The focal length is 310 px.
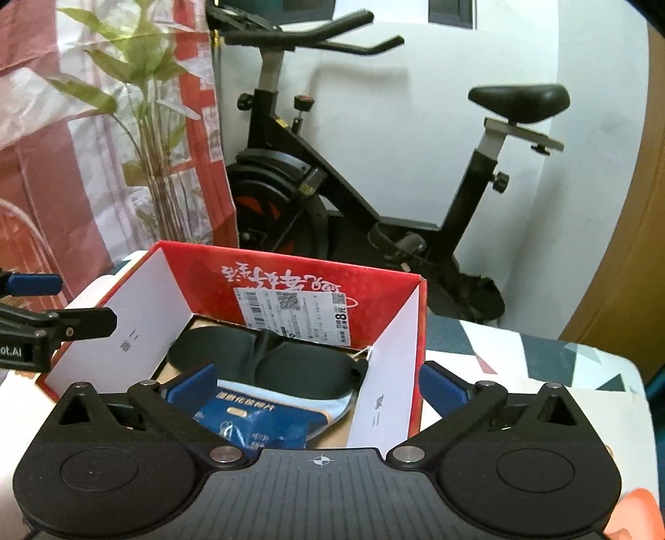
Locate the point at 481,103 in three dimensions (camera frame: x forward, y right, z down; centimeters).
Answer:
(51.8, 35.3, -40.8)

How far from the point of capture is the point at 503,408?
0.258 feet

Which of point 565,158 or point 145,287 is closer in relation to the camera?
point 145,287

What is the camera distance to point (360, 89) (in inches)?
32.49

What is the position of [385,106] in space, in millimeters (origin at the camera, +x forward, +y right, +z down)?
(834, 205, -573)

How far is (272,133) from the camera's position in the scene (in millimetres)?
749

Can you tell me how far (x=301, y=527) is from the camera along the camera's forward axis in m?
0.041

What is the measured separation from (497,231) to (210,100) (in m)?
0.975

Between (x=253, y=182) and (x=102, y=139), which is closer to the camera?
(x=102, y=139)

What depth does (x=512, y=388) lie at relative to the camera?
0.304 metres

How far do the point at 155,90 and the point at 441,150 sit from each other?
2.662 ft

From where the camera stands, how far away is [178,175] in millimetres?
608

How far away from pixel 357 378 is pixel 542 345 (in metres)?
0.285

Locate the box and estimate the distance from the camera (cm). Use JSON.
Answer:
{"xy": [200, 270], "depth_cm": 33.9}

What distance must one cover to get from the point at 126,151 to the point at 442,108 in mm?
849

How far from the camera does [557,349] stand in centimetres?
34.7

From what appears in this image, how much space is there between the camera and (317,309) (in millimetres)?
324

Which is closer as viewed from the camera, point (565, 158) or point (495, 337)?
point (495, 337)
